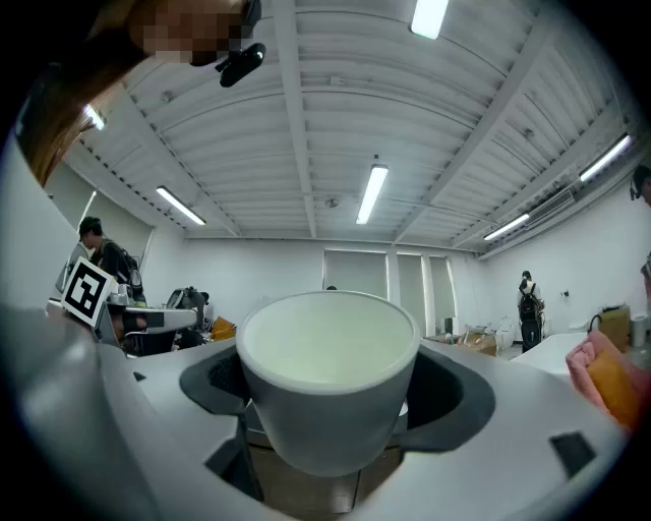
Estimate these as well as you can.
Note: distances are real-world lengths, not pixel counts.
distance from the spot at pixel (397, 174) to the spot at pixel (438, 323) is roughly 13.3 ft
Seen from the camera, the spot at pixel (397, 174) lies at a depth of 6.9 ft.
In the comparison between the spot at pixel (328, 231) and the spot at pixel (288, 126), the closer to the camera is the spot at pixel (288, 126).
The real-world distance between the spot at pixel (432, 321) and the spot at pixel (423, 297) is approximately 2.3 ft.
Of the spot at pixel (401, 191) and the spot at pixel (432, 321), the more remote from the camera is the spot at pixel (432, 321).
In this image, the depth of the spot at pixel (423, 297) is roughly 12.6 ft.
Measured from the camera, the spot at pixel (438, 323) is 11.9 ft away.
